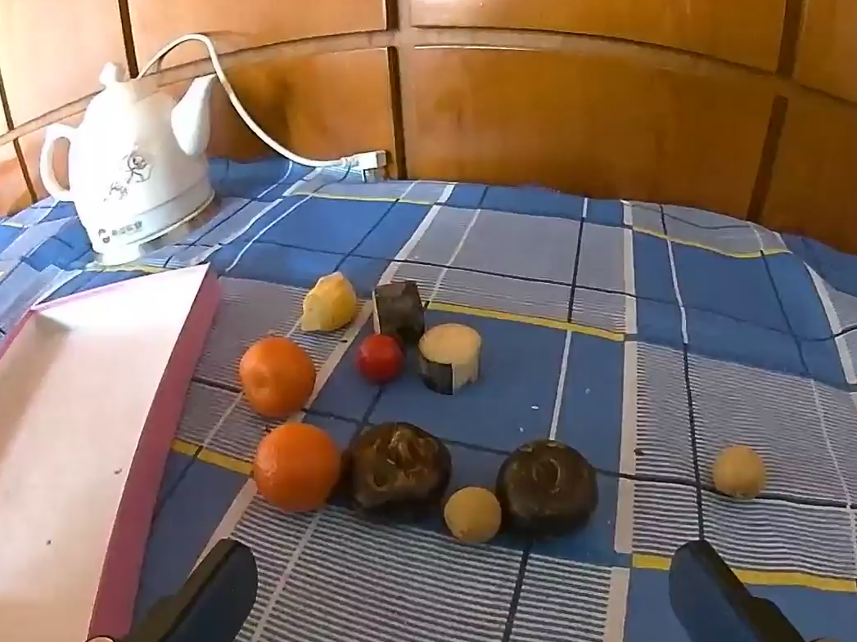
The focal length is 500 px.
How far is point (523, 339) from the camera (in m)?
0.309
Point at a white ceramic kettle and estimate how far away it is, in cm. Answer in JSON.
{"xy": [137, 171], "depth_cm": 36.0}
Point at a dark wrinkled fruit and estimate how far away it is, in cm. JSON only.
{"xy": [547, 488], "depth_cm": 20.5}
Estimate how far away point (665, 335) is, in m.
0.311
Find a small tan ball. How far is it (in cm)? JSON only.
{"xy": [738, 470], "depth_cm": 21.2}
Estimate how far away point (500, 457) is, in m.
0.244
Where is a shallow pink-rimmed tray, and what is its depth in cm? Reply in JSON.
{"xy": [42, 485], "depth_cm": 21.4}
